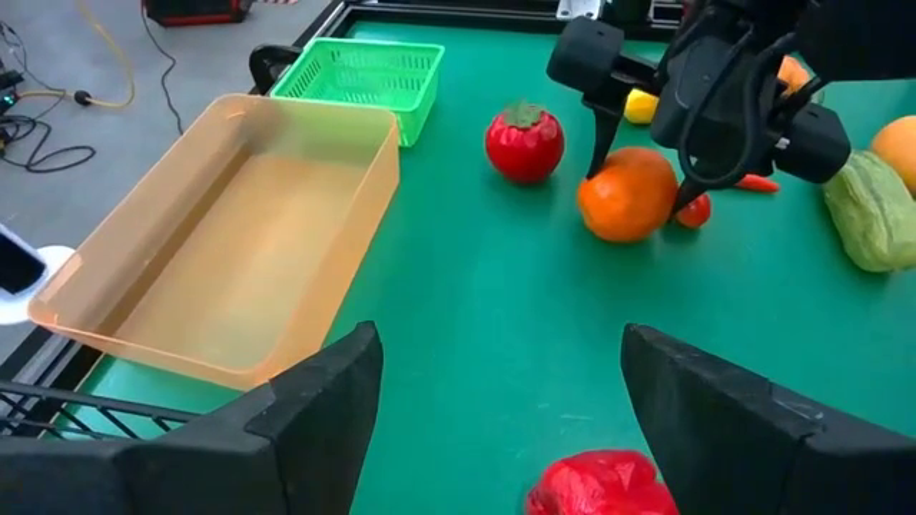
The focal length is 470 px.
> Which lies at a shorter distance from the camera: the tan tray or the red toy pepper at column 598, row 481?
red toy pepper
> Grasp planning: width of the fruit at column 627, row 195 in mm?
77
> What's the z-distance of the fruit at column 627, row 195 from the camera in mm?
348
